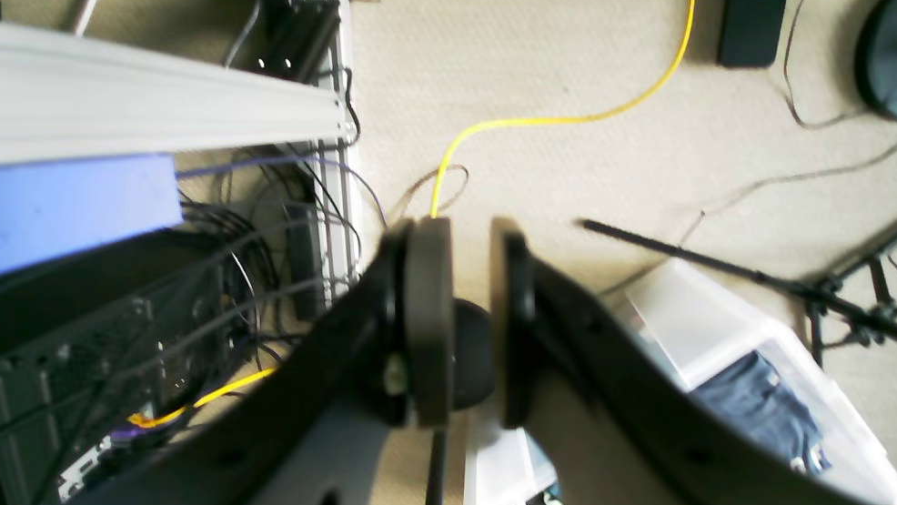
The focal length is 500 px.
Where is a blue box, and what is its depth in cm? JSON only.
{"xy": [29, 210], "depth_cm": 20.3}
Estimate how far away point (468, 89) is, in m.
0.781
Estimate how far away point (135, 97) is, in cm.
27.2
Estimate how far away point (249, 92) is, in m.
0.417
